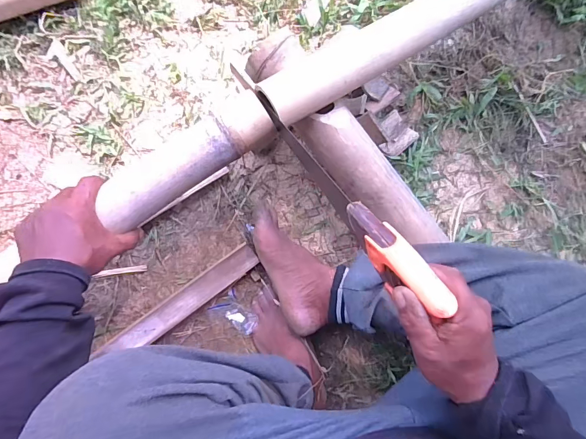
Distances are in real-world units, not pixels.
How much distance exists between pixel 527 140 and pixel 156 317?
0.756 metres

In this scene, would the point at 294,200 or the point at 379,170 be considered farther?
the point at 294,200

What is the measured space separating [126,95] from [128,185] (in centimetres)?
26.5

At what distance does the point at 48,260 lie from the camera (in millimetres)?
394

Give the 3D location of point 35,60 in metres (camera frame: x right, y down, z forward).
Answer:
(-0.439, -0.274, 0.638)

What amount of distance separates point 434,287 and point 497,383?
99 millimetres

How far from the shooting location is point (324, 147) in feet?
1.768

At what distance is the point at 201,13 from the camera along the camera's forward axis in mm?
654

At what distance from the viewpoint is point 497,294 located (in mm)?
434

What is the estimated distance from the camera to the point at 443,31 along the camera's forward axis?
0.518 m

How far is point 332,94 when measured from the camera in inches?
19.06

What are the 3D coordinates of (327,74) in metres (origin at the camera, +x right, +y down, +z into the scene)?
(0.047, -0.194, 0.483)

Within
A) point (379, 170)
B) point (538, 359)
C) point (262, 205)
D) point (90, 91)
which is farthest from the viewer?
point (90, 91)

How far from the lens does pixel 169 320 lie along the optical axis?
0.611 meters

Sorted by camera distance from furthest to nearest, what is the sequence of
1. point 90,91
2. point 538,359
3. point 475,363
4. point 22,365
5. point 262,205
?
point 90,91 > point 262,205 > point 538,359 > point 22,365 > point 475,363

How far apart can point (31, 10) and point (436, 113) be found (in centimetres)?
72.6

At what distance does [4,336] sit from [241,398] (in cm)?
22.8

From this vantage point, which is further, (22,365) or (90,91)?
(90,91)

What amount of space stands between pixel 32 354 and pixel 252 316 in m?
0.329

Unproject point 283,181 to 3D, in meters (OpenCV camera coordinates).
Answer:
(-0.016, -0.068, 0.653)

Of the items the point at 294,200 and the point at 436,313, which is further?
the point at 294,200

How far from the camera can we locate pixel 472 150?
2.232 feet

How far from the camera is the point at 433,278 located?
12.58 inches
